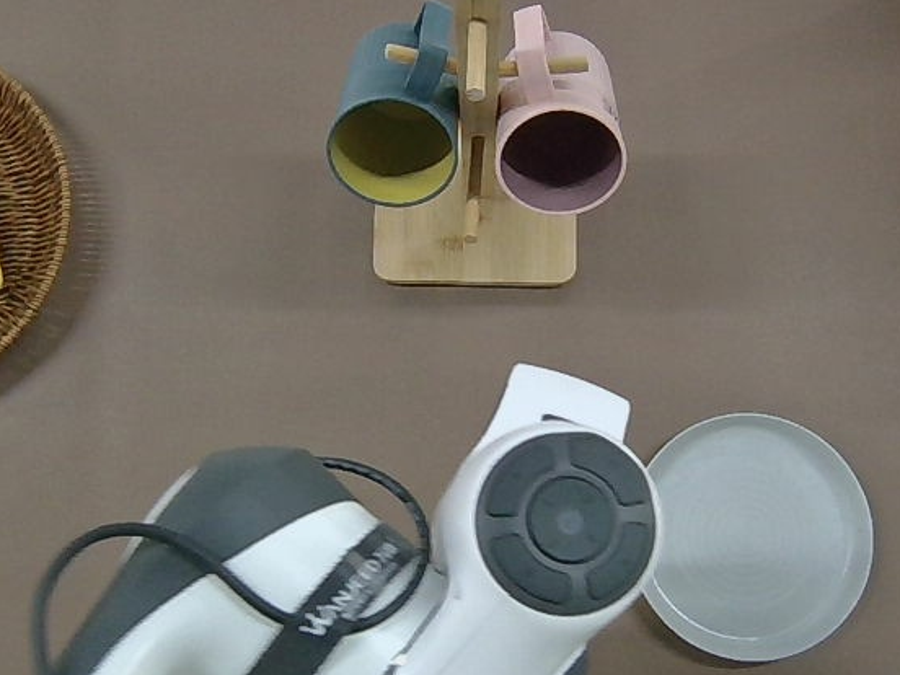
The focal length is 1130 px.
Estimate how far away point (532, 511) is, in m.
0.40
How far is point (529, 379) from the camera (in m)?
0.57
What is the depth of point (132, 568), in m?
0.42
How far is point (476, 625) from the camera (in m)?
0.40
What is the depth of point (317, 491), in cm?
44.6
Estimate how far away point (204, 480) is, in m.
0.43
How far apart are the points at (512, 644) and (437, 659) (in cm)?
2.9
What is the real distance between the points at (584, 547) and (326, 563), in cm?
10.0
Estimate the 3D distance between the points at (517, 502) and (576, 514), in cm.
2.2
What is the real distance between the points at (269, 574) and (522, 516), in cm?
9.9
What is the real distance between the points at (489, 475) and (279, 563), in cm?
8.7
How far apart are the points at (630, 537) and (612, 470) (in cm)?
2.6
